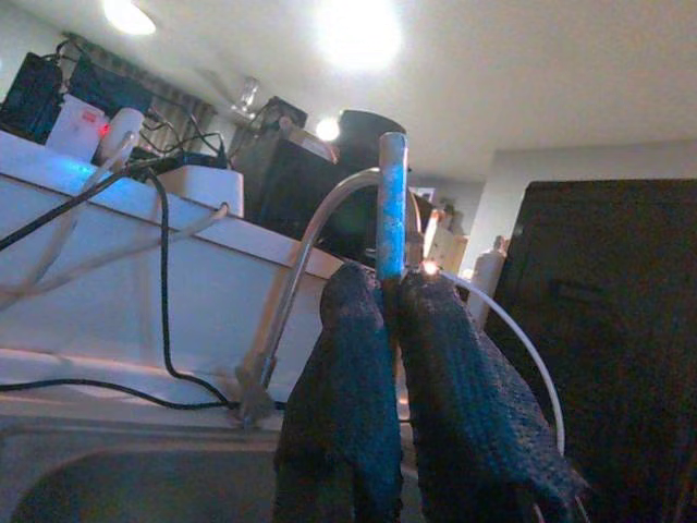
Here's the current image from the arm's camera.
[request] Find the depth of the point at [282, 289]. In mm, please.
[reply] I'd estimate 599 millimeters.
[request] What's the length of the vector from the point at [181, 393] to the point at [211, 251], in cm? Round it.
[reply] Roughly 17 centimeters.
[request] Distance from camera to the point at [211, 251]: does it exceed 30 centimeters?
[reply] yes
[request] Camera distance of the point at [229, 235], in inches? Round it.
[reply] Its depth is about 20 inches.
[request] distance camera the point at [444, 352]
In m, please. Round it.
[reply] Looks like 0.07 meters.
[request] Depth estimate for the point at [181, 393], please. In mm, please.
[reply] Roughly 524 millimeters from the viewpoint.
